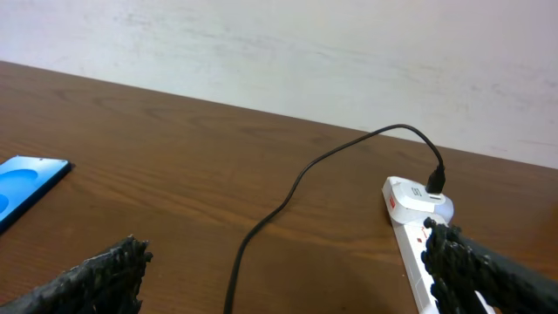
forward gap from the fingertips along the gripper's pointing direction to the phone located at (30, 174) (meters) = 0.226
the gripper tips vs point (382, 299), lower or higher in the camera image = higher
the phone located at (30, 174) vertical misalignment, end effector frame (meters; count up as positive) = -0.090
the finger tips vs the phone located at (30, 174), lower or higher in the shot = lower
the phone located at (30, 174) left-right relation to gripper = left
